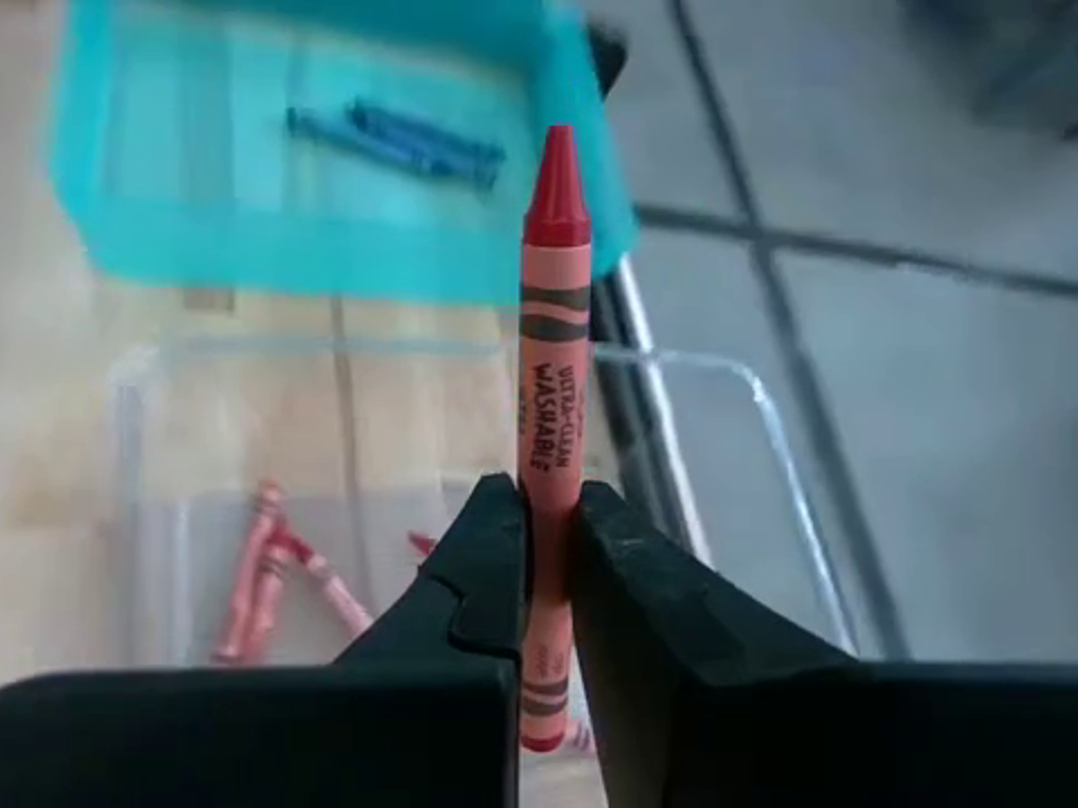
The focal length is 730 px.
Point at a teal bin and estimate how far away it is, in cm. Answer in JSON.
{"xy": [194, 115], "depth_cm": 37.3}
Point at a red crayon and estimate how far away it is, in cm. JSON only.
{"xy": [558, 221], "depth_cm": 8.3}
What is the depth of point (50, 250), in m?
0.316
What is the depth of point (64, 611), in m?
0.261
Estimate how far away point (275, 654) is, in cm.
27.7
